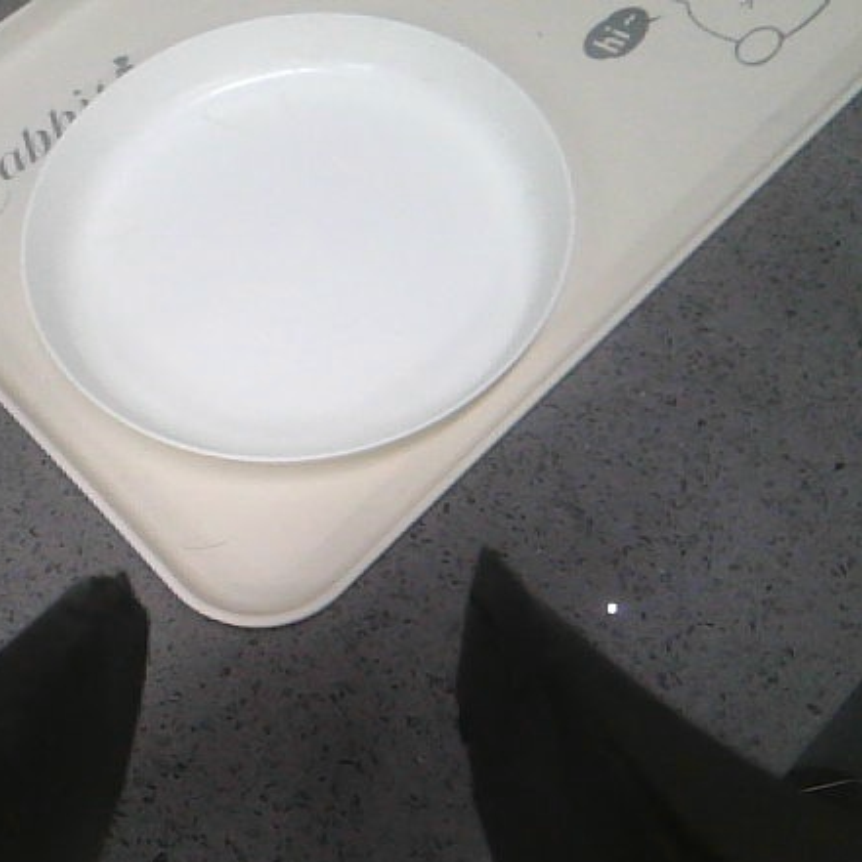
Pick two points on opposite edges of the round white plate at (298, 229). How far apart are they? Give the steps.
True size ≈ 18.5 cm
Edge pixels: (24, 237), (571, 237)
Size in pixels = 571 - 24 = 547 px
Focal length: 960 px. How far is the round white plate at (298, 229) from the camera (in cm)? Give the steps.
Distance from the camera = focal length * true size / size in pixels = 960 * 18.5 / 547 = 32.5 cm
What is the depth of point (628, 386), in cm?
30.2
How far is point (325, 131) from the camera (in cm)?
36.0
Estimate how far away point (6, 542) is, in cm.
30.1
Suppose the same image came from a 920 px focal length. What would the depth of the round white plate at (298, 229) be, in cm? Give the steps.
Distance from the camera = focal length * true size / size in pixels = 920 * 18.5 / 547 = 31.1 cm
